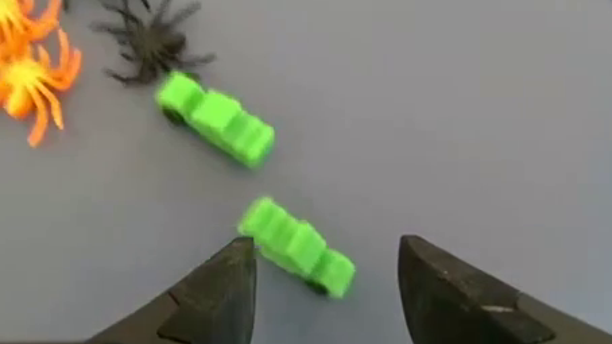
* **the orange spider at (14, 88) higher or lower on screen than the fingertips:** higher
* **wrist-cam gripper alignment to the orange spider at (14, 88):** left: 0.085 m, up: 0.039 m
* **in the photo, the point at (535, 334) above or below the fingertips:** below
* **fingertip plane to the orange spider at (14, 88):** 0.026 m
